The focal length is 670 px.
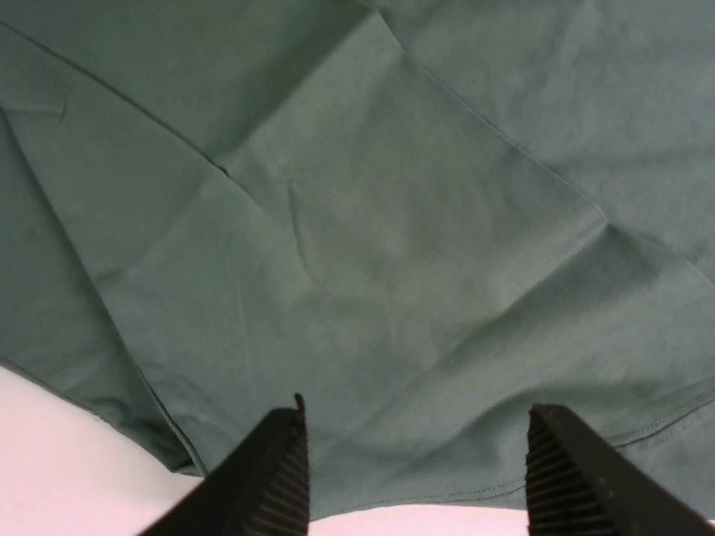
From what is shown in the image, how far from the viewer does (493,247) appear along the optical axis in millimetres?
305

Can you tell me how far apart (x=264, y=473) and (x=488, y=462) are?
210 mm

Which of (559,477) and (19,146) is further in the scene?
(19,146)

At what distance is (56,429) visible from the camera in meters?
0.298

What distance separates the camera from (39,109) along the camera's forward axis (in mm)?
323

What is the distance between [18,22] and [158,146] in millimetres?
95

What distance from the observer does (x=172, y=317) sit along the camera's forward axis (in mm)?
298

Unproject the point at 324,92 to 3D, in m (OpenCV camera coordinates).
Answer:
(-0.015, -0.082, 0.321)

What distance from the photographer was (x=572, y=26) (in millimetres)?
329

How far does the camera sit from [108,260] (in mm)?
305

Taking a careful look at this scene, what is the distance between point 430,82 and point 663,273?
0.140m

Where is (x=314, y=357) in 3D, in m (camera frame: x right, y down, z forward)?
(-0.019, 0.039, 0.296)

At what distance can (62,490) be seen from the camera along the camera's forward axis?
293 mm

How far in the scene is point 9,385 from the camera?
30.2 cm

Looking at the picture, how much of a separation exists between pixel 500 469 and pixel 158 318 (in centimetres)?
16.0

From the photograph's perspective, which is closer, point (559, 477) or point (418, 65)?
point (559, 477)

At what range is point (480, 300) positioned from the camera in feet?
0.983

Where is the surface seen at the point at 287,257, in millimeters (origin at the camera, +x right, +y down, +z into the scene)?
(-31, -5, 305)

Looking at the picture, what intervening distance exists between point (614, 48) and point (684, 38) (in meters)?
0.035

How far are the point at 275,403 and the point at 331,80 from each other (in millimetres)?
151

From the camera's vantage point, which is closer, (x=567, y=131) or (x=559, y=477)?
(x=559, y=477)
